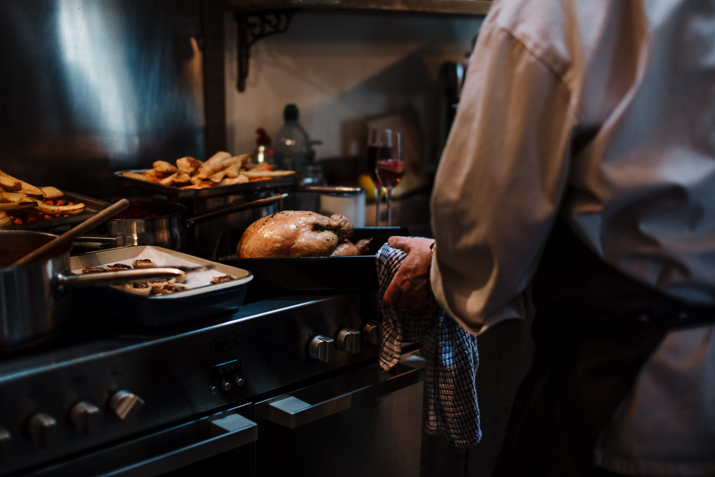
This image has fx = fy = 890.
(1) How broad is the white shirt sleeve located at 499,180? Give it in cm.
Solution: 16.1
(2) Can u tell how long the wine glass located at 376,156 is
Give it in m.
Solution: 0.203
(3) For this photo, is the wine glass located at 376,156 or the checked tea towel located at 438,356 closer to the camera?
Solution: checked tea towel
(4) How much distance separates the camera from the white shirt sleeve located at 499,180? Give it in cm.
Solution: 110.8
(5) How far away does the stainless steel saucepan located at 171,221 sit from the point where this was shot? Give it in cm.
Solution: 152.2
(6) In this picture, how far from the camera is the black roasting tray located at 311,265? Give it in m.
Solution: 1.440
